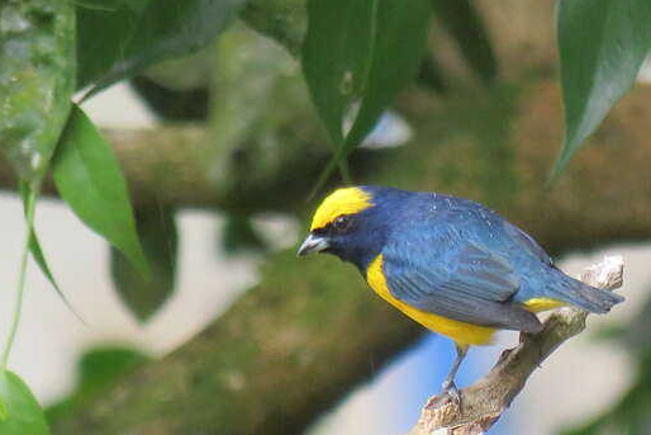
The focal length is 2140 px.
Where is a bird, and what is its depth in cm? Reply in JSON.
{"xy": [446, 265], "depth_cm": 74.0}
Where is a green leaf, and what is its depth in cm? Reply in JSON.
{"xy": [346, 24], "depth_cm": 71.1}
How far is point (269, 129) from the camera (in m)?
0.947
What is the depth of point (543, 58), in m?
0.962
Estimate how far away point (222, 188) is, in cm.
96.6
